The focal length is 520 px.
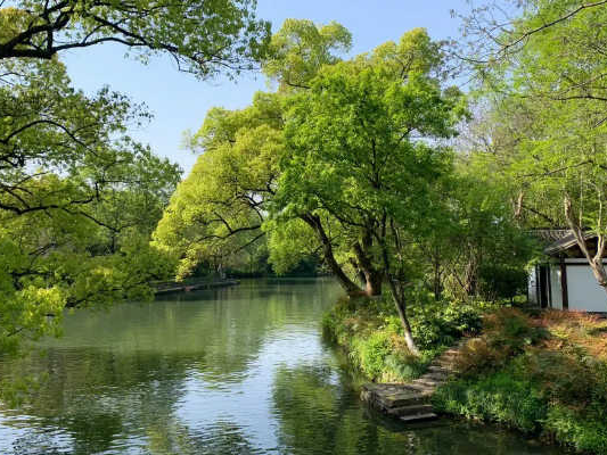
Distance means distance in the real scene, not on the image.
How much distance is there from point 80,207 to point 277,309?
28290 millimetres

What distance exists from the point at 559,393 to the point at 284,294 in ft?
142

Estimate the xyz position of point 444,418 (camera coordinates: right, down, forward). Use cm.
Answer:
(358, 484, 1334)

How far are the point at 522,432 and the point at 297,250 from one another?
18.7m

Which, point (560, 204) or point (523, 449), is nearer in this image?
point (523, 449)

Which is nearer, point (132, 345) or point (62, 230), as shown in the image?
point (62, 230)

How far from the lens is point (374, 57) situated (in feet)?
88.5

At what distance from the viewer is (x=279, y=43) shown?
25.9 meters

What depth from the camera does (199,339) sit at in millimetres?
26438

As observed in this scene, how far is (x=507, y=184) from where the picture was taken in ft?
65.3

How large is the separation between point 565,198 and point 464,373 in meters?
8.06

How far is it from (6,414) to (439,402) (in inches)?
462

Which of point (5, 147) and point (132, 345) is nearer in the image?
point (5, 147)

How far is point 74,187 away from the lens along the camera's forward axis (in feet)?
37.8

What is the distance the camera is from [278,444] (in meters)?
11.8

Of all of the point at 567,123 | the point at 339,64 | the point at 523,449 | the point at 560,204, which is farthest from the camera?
the point at 560,204

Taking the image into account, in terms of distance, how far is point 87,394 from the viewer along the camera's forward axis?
53.3 feet

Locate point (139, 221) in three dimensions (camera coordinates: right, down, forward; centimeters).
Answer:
(-453, -17, 1430)

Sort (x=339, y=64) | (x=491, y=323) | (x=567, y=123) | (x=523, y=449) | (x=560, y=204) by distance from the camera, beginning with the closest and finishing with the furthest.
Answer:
(x=523, y=449)
(x=567, y=123)
(x=491, y=323)
(x=339, y=64)
(x=560, y=204)

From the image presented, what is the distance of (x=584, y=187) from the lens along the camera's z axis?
760 inches

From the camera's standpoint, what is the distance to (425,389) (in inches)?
569

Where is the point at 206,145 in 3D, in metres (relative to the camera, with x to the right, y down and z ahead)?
(-4.99, -4.25, 26.77)

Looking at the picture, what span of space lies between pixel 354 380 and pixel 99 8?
13.5 metres
